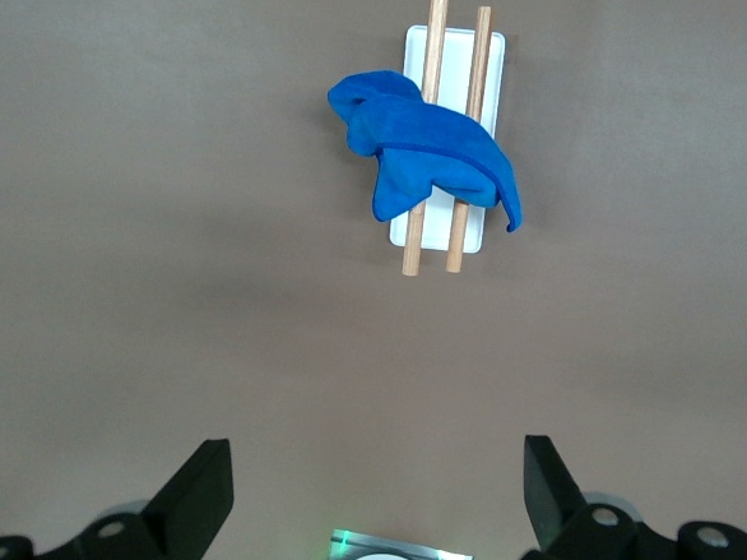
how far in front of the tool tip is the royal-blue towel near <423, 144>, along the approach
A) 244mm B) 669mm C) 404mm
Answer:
A
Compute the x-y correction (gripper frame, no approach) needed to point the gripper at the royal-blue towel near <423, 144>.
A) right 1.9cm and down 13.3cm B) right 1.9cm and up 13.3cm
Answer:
B
